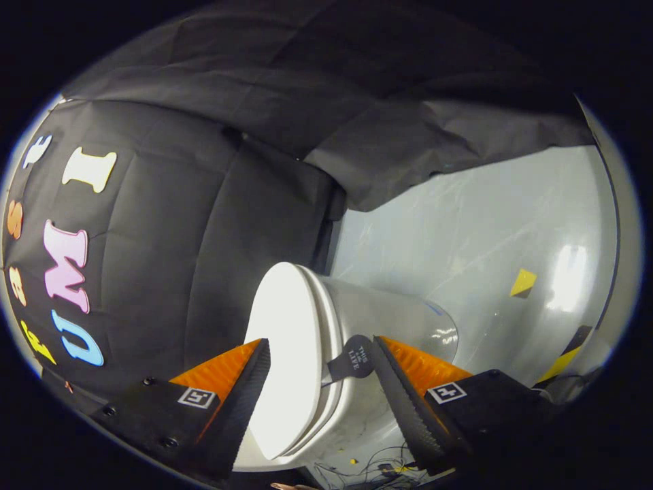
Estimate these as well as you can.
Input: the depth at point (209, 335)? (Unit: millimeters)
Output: 667 mm
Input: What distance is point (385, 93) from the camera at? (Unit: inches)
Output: 16 in
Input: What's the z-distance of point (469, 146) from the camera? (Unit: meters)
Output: 0.40 m
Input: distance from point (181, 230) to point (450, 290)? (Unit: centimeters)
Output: 76 cm
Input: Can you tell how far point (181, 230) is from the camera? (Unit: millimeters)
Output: 601 mm
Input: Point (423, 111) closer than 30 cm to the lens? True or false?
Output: False
